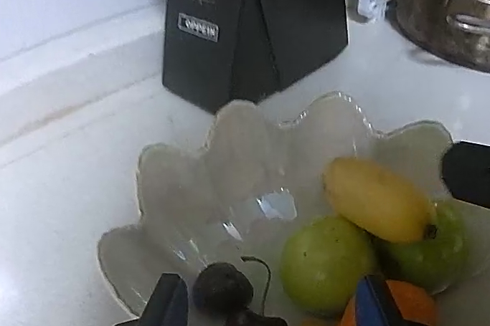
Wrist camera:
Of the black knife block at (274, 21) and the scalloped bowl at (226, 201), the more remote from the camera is the black knife block.
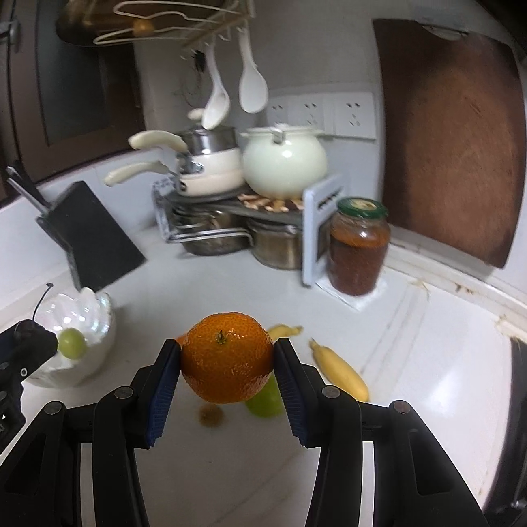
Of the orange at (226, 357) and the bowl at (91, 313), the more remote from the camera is the bowl.
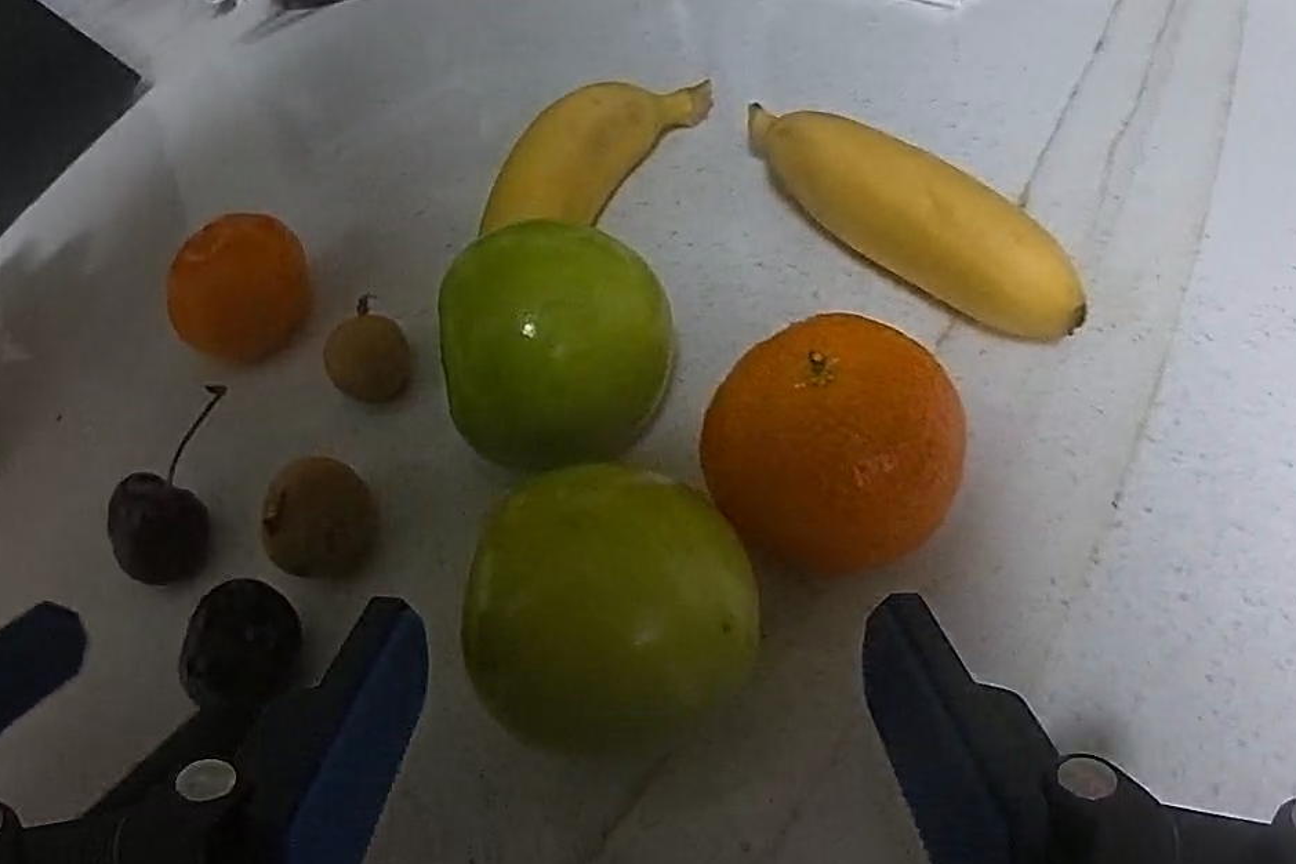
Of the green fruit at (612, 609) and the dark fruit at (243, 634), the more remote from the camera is the dark fruit.
